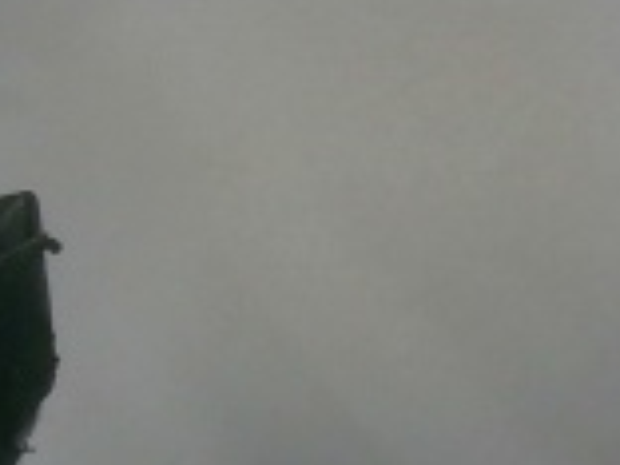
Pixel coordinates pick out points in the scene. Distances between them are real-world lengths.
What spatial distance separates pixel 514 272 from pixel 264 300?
0.058 meters

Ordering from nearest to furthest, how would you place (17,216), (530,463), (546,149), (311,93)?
(17,216) < (530,463) < (546,149) < (311,93)

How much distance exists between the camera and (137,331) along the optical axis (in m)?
0.203

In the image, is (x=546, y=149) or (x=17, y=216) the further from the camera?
(x=546, y=149)

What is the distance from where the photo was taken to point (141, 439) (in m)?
0.186

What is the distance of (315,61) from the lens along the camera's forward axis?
0.821ft

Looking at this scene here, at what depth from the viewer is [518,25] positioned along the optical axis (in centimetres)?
24.6

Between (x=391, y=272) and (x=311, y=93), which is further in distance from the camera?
(x=311, y=93)

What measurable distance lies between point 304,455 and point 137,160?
3.87 inches

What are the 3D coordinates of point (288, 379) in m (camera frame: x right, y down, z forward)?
(-0.004, 0.031, 0.188)

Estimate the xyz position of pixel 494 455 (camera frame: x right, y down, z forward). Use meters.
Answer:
(0.037, 0.043, 0.170)

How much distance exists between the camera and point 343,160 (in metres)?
0.224

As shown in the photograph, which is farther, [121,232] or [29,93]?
[29,93]

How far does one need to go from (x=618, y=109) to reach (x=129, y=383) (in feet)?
0.455

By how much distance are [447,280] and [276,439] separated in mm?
52

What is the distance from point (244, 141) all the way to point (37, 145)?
59 mm

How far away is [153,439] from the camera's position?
0.607 feet

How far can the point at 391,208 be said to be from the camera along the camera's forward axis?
0.695ft

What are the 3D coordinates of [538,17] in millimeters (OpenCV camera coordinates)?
(67, -63, 246)

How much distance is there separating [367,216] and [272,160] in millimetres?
33

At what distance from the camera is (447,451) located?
17.2 cm

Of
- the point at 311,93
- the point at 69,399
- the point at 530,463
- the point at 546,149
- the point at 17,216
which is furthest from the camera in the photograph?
the point at 311,93

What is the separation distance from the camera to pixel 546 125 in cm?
22.1
